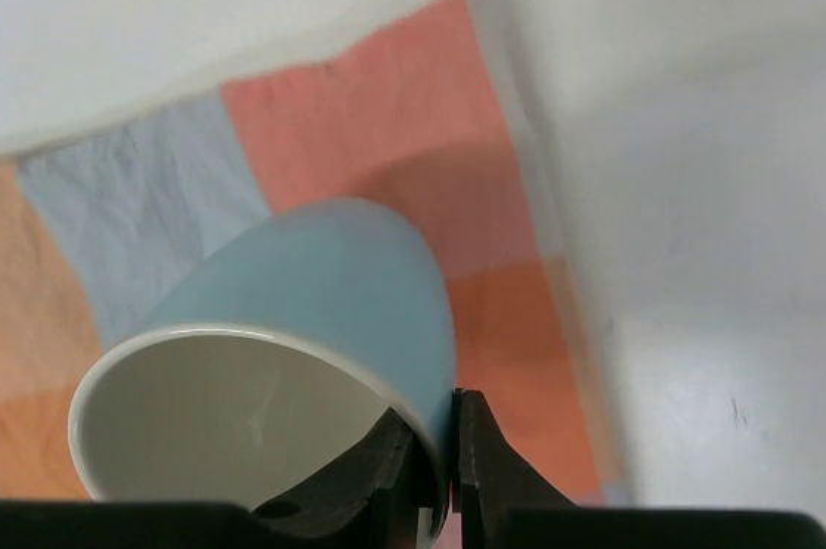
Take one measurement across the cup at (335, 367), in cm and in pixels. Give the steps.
Actual span ≈ 6.8 cm
Edge pixels: (135, 333), (453, 388)
Span in pixels = √((453 − 135)² + (388 − 333)²) = 323 px
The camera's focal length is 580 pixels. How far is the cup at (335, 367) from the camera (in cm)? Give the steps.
Depth = focal length × actual span ÷ span in pixels = 580 × 6.8 ÷ 323 = 12.2 cm
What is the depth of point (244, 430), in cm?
17.1
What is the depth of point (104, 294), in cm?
25.6
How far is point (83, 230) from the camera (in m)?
0.25
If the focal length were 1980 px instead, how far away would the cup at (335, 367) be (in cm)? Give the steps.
Depth = focal length × actual span ÷ span in pixels = 1980 × 6.8 ÷ 323 = 41.7 cm
